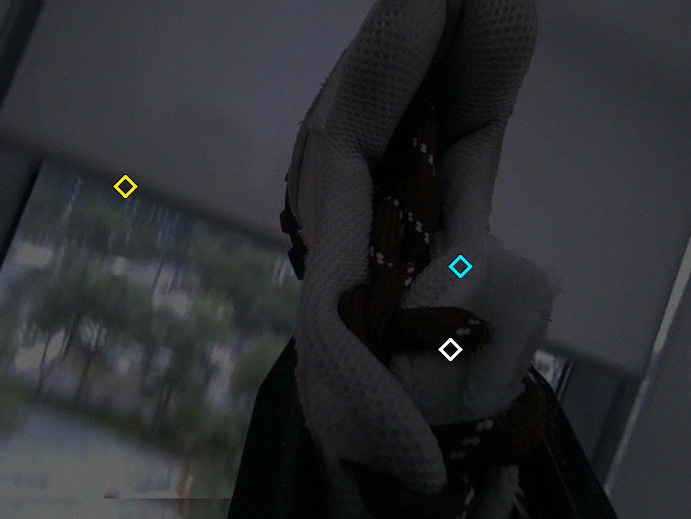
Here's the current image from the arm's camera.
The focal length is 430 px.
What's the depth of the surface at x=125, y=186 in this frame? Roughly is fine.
28 in

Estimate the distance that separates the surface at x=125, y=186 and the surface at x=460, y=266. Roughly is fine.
30 in

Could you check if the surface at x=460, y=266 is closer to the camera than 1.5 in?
No

